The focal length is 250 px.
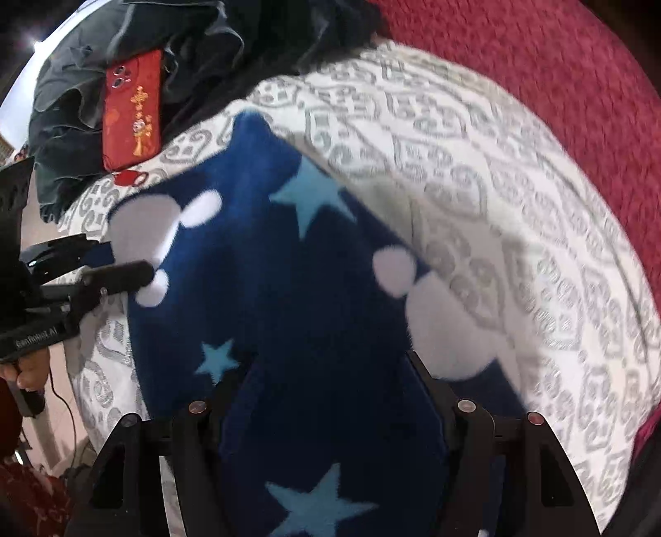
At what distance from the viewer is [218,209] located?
0.464ft

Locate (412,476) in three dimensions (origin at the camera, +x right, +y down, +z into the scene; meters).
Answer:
(0.041, 0.094, 0.098)

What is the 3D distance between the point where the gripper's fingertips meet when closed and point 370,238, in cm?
6.7

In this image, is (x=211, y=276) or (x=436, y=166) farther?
(x=436, y=166)

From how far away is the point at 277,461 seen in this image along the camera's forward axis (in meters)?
0.10

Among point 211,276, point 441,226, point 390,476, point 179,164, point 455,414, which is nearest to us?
point 455,414

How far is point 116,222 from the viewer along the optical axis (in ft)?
0.42

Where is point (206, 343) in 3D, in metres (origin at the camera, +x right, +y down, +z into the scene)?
(-0.065, 0.028, 0.119)

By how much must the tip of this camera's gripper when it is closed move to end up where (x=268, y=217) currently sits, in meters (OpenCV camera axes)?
(-0.036, -0.077, 0.006)

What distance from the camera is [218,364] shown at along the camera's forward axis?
11.6cm

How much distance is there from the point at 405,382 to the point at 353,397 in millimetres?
25

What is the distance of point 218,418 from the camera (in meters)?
0.07

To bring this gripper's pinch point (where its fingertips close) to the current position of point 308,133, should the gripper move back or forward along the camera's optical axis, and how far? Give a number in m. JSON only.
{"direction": "forward", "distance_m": 0.064}

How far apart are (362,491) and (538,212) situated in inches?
9.45

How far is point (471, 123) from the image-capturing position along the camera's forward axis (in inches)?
7.59

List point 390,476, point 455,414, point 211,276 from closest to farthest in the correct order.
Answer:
point 455,414 < point 390,476 < point 211,276

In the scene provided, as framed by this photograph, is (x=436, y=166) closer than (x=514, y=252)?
No

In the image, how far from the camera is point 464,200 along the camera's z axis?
16.2cm

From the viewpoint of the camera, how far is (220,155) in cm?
15.6

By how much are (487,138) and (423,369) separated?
23.6 cm

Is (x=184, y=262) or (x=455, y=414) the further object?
(x=184, y=262)

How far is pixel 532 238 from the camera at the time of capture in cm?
15.1

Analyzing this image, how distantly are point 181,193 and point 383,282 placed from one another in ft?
0.48

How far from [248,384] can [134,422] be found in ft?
0.16

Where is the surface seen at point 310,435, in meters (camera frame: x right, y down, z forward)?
(-0.010, 0.069, 0.106)

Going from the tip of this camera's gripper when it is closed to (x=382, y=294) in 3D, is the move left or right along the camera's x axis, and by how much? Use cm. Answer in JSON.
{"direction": "right", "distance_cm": 2.5}
